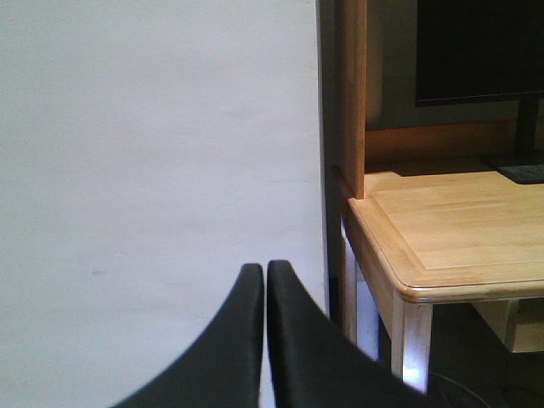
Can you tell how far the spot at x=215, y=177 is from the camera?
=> 787 mm.
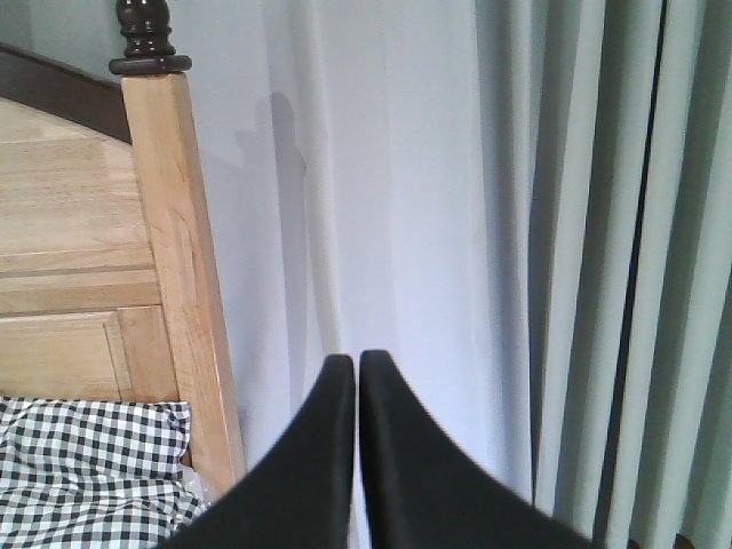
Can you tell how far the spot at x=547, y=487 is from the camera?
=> 1063 mm.
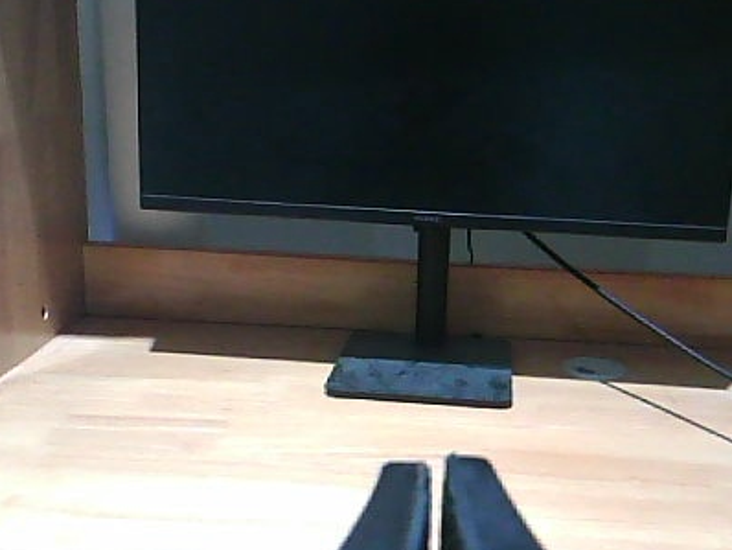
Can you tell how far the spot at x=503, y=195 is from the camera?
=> 784 mm.
